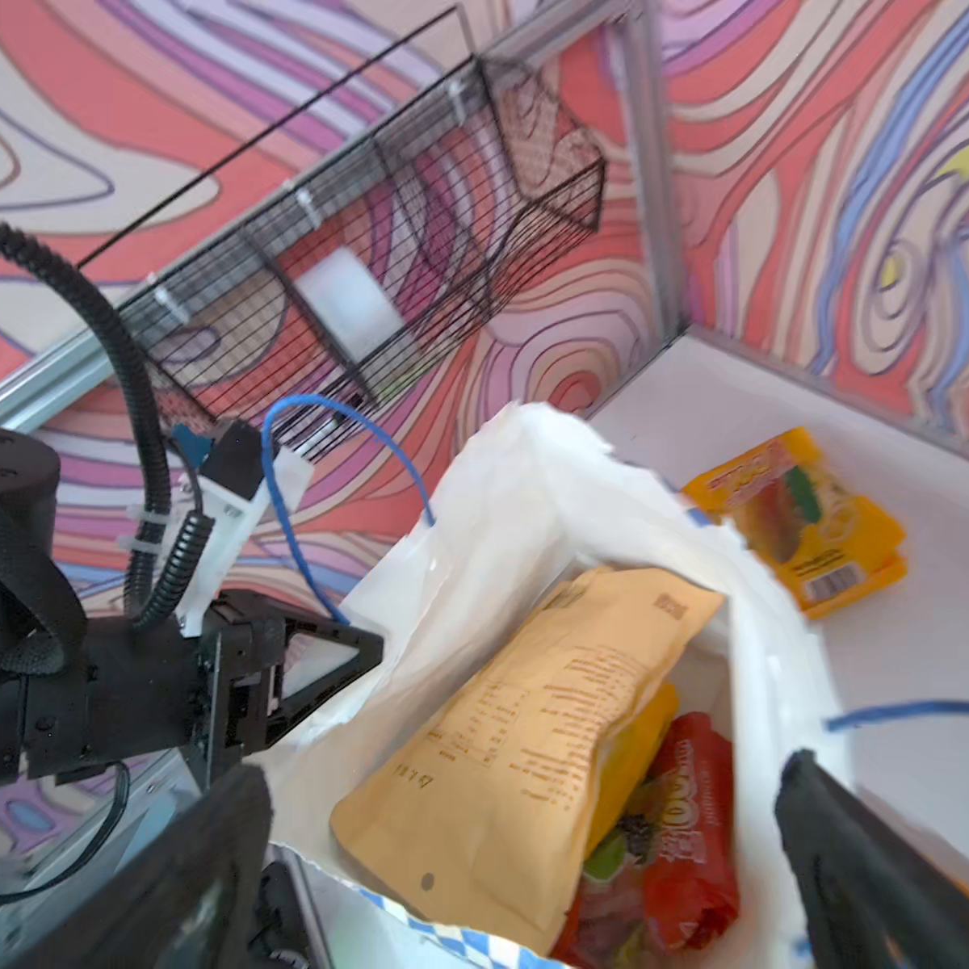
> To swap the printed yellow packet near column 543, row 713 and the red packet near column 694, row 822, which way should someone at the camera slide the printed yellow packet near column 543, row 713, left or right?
right
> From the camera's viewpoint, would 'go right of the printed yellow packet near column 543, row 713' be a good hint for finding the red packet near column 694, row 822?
yes
